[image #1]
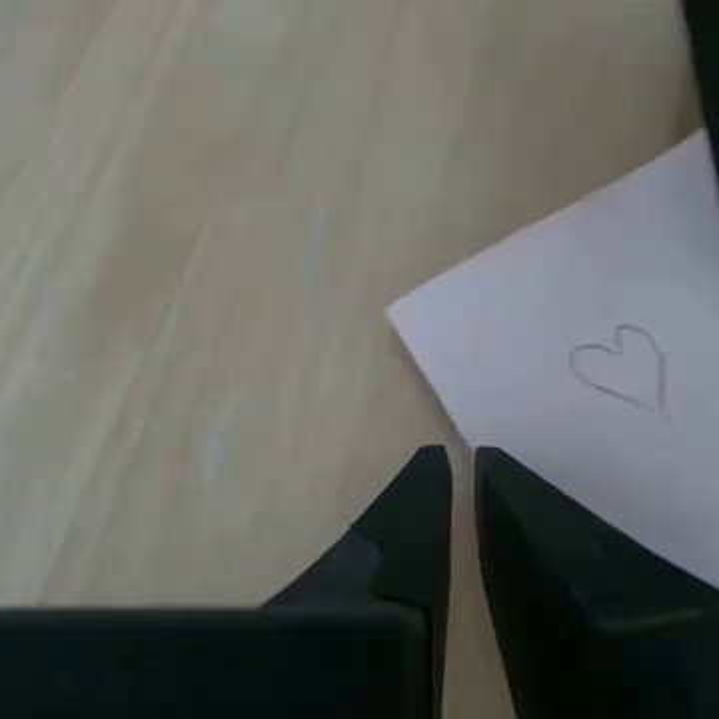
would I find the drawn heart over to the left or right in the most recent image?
right
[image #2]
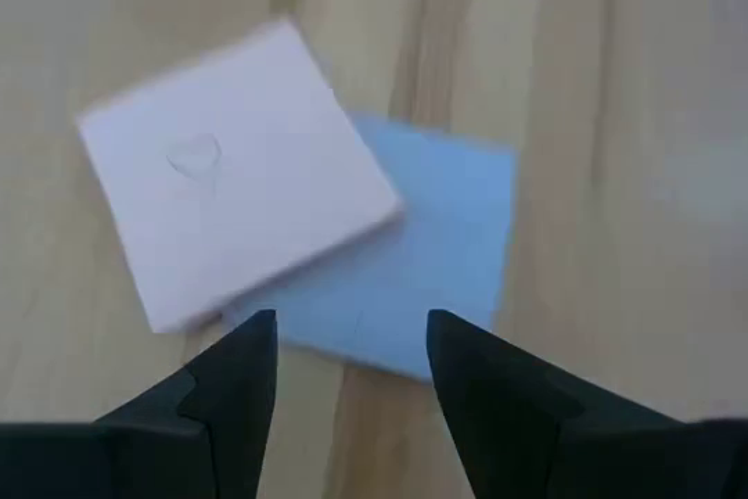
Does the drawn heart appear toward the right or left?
left
